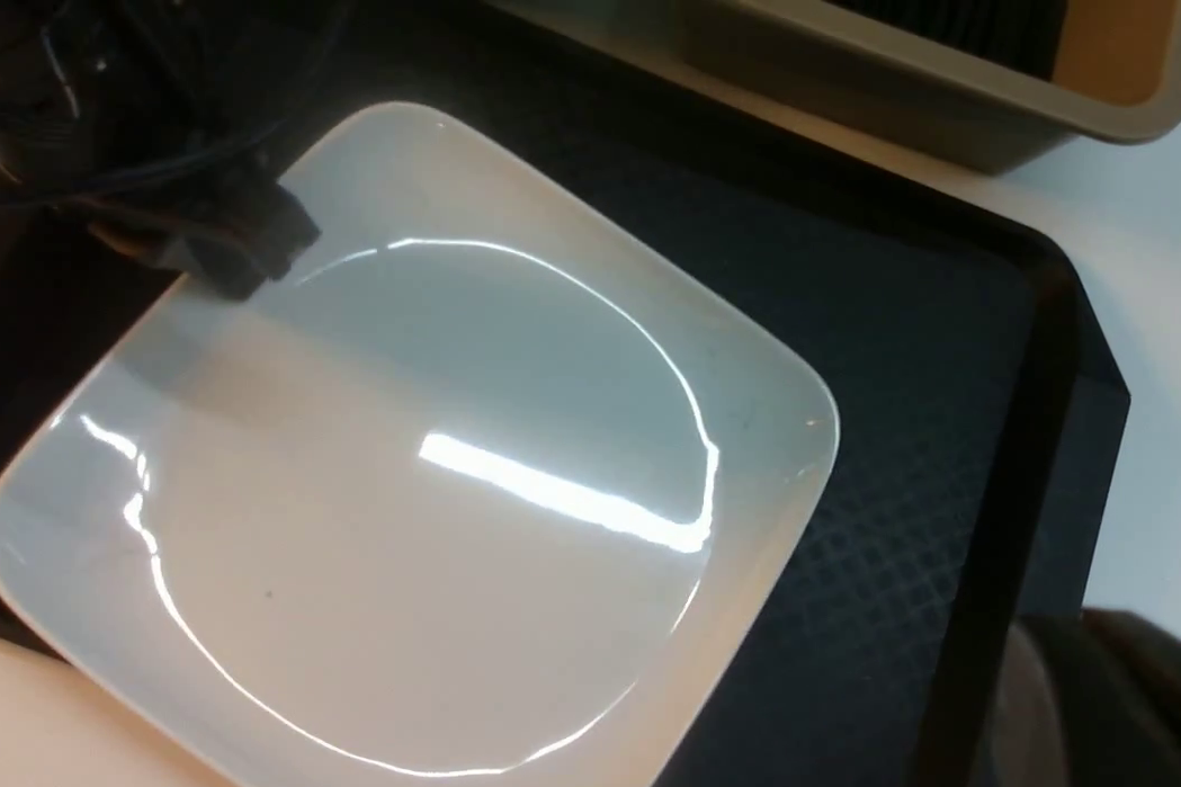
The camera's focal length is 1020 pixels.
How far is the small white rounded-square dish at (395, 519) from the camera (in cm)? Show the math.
Physical size ≈ 25.5 cm
Edge pixels: (150, 311), (705, 698)
Size in pixels = sqrt((705 - 150)^2 + (698 - 311)^2) = 677 px
Depth = focal length * physical size / size in pixels = 1020 * 25.5 / 677 = 38.4 cm
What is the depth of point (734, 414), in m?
0.413
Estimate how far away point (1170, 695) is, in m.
0.091
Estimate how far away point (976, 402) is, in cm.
43.7
